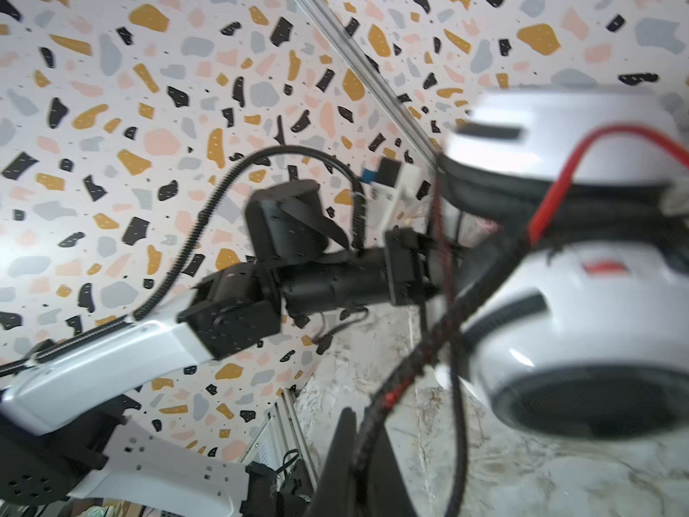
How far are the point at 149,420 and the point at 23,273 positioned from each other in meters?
0.372

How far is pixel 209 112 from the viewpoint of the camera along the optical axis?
62.8 cm

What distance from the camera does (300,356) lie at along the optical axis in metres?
0.791

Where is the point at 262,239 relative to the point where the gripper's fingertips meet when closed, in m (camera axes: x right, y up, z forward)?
(-0.077, 0.066, 0.171)

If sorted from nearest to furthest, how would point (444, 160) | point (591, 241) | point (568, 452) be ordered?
point (591, 241)
point (444, 160)
point (568, 452)

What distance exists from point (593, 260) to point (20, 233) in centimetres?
82.0

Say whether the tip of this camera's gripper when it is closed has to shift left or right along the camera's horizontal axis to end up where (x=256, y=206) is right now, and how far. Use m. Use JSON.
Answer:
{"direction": "left", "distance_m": 0.079}

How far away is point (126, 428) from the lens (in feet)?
1.065

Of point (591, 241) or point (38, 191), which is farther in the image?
point (38, 191)

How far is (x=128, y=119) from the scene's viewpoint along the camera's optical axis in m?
0.587

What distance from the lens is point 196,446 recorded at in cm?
73.4

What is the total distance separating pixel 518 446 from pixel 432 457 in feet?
0.384

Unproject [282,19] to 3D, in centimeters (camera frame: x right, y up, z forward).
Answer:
(-13.3, 48.5, 63.2)

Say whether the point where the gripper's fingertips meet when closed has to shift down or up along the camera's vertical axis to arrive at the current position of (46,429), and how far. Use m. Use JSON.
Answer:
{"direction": "down", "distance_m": 0.088}

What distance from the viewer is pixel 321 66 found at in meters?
0.678

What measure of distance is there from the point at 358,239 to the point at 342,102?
0.551 metres

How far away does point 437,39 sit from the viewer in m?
0.524

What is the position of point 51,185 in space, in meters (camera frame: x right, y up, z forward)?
(-0.539, 0.127, 0.567)

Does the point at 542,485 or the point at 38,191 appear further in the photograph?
the point at 38,191

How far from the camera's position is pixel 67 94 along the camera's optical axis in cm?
55.3

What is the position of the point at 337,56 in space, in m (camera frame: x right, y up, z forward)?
(-0.014, 0.447, 0.683)

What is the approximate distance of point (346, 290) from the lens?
28.3 cm

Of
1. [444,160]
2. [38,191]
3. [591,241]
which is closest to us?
[591,241]

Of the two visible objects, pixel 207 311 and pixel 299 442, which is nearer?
pixel 207 311

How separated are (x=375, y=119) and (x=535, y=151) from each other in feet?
2.331

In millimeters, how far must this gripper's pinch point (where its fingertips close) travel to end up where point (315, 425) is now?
597

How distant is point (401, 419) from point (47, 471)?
1.332 ft
